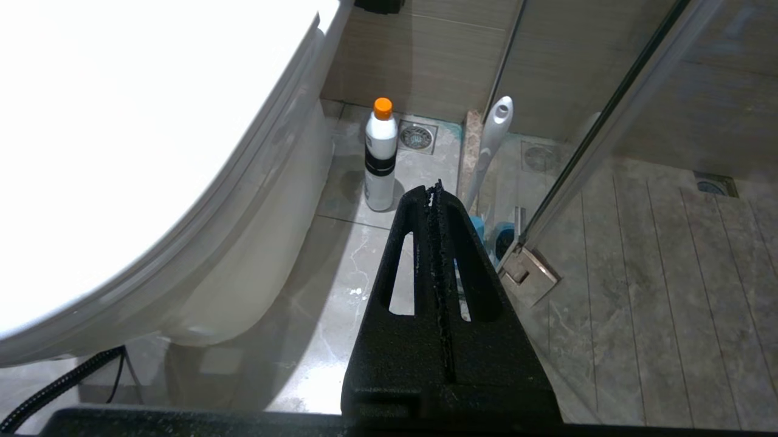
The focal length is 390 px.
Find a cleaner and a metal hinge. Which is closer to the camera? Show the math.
Cleaner: pixel (381, 158), depth ≈ 70.9 cm
Metal hinge: pixel (526, 274), depth ≈ 47.6 cm
Comparison: 47.6 < 70.9
Closer to the camera: metal hinge
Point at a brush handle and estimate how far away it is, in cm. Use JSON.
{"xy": [490, 146], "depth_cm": 46.2}
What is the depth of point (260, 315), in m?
0.71
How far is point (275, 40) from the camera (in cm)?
46.4
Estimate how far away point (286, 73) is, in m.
0.44
